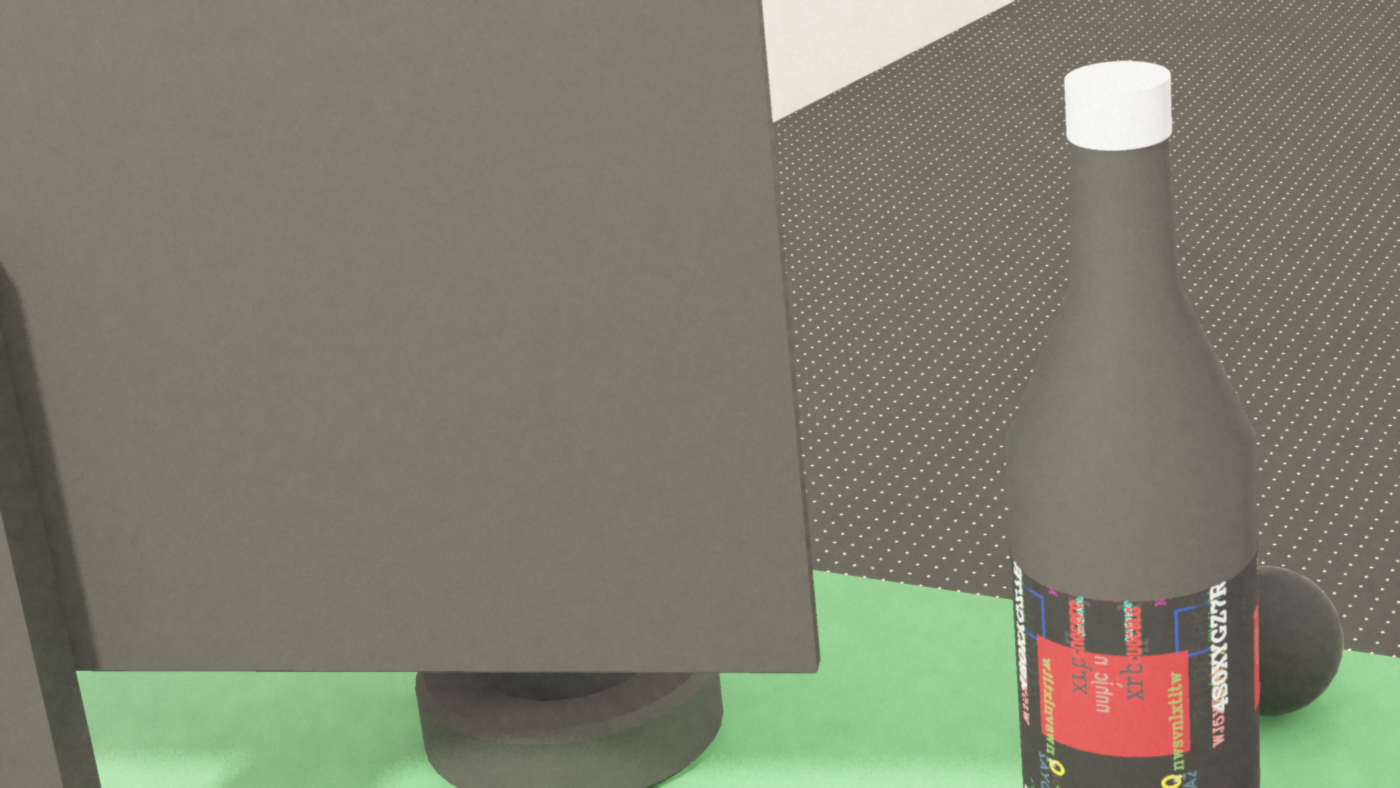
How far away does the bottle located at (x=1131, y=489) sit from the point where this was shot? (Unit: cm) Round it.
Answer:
76 cm.
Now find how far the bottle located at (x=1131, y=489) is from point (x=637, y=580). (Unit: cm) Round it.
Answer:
15 cm.
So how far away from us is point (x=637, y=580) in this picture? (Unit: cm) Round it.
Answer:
80 cm.
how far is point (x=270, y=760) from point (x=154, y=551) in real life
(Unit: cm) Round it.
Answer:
23 cm.
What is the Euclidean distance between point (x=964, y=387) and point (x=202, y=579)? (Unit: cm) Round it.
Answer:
287 cm.
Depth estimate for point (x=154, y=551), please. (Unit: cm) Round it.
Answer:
82 cm.
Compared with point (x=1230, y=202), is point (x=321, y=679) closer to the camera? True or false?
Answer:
True.
